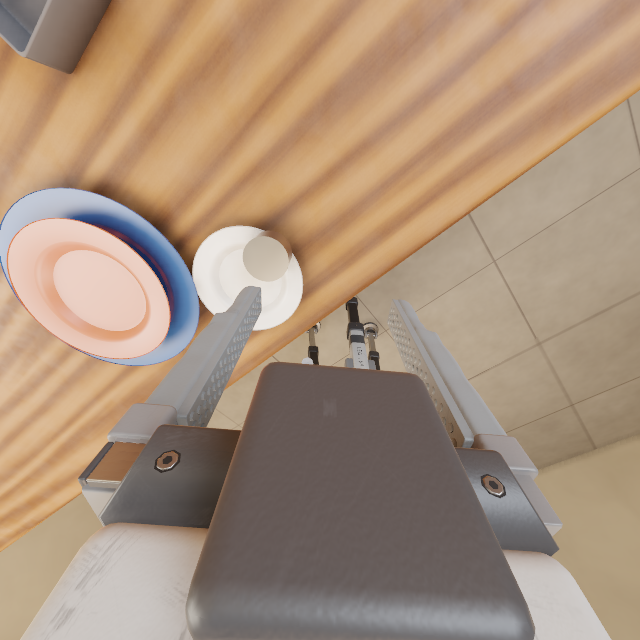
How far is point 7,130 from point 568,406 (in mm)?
2483

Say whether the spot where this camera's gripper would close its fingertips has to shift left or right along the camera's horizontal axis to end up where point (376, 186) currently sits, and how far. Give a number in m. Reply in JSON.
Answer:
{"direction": "right", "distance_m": 0.064}

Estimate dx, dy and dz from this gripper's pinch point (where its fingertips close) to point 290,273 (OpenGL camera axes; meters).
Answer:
(-0.043, 0.053, -0.187)

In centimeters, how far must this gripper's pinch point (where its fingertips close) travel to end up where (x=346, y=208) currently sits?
20.9

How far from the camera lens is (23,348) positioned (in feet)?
1.468

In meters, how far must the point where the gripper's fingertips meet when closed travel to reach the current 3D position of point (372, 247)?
0.214

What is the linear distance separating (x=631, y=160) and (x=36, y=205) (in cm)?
178.4

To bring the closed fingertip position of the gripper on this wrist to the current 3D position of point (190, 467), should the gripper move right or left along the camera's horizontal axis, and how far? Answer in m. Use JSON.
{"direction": "left", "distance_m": 0.030}

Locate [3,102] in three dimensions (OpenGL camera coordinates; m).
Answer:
(-0.342, 0.235, -0.287)

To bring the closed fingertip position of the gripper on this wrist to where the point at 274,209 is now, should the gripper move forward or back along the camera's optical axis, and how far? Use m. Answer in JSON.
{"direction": "forward", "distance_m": 0.164}

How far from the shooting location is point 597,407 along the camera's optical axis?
1.673 m

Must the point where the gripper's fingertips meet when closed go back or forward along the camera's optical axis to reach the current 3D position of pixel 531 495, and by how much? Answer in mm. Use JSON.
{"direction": "back", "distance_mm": 103}

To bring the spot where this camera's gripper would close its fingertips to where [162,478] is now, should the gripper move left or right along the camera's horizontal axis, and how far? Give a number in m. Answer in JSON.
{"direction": "left", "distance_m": 0.034}

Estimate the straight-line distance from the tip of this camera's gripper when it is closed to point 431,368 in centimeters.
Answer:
8.0

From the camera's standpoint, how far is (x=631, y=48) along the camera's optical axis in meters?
0.255

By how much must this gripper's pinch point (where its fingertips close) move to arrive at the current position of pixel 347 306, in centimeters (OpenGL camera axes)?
(10.5, 4.4, -87.8)

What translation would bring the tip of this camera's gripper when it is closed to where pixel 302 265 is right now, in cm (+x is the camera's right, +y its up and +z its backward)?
(-2.8, 6.6, -19.8)

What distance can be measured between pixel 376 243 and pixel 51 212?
1.322 feet

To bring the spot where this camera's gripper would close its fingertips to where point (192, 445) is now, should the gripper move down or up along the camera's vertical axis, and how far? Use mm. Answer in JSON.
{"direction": "down", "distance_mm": 37}

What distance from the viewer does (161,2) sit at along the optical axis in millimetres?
248
